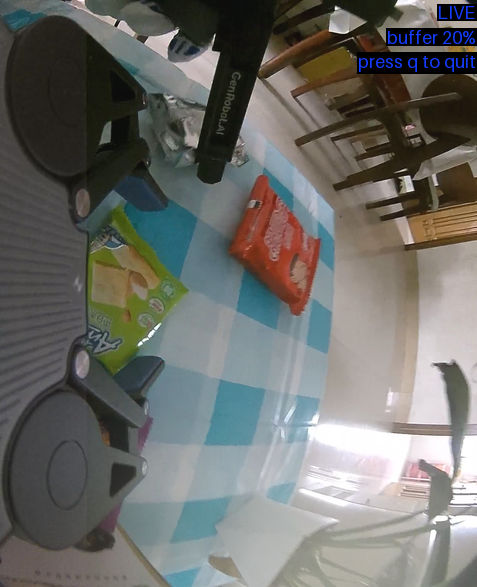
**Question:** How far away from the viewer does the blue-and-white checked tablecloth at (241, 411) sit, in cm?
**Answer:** Roughly 21.2 centimetres

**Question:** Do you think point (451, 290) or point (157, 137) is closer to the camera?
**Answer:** Point (157, 137)

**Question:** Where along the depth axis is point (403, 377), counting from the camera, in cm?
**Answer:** Roughly 185.9 centimetres

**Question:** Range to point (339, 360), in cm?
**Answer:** Roughly 100.4 centimetres

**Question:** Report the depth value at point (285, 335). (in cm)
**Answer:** Roughly 26.1 centimetres

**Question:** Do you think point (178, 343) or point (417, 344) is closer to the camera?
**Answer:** Point (178, 343)

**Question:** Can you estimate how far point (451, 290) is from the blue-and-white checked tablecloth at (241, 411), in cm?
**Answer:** Roughly 259.9 centimetres

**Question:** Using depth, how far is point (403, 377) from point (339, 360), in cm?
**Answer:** Roughly 143.8 centimetres

